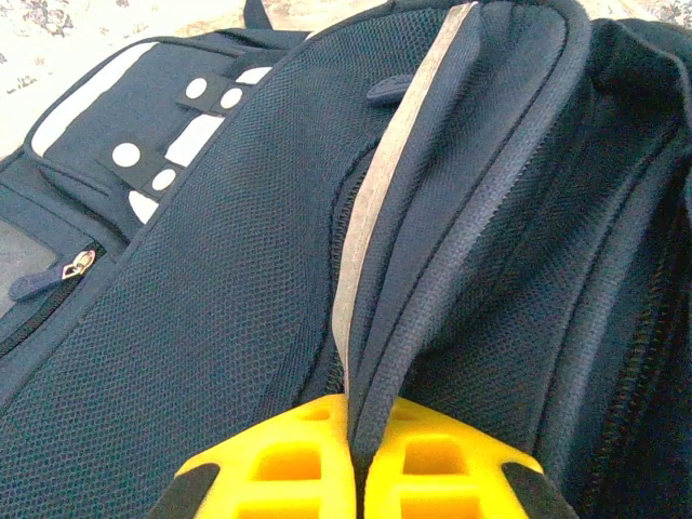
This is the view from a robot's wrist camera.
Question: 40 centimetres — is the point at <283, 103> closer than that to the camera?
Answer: Yep

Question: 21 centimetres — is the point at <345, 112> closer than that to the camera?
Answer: Yep

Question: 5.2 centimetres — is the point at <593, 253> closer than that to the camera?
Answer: Nope

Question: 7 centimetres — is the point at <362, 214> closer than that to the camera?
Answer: Nope

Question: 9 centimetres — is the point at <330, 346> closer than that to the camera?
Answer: Nope

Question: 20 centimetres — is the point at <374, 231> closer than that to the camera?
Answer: Yep

